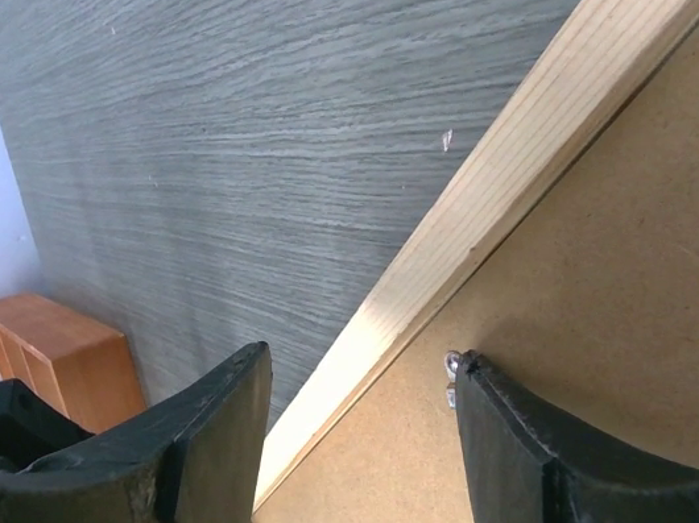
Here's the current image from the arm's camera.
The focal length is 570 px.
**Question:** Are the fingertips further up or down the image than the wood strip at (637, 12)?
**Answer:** down

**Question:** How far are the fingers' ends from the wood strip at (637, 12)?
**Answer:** 0.097 m

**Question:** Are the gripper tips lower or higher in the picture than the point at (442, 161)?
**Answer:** lower

